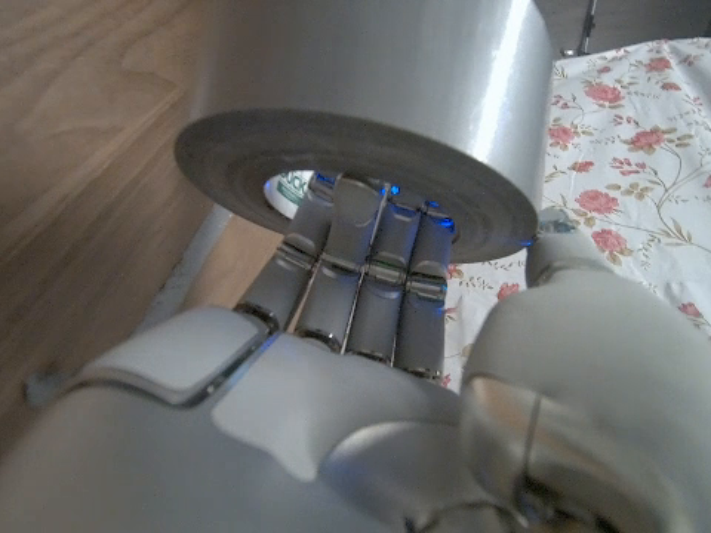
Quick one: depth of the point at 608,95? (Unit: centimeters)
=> 74.0 cm.
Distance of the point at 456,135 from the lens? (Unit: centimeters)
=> 7.1 cm.
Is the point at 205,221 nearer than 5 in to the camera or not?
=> No.
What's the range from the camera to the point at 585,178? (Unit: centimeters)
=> 59.2 cm.
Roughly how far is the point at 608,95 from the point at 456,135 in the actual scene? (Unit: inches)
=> 37.4 in.
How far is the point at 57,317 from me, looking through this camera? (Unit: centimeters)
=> 16.1 cm.
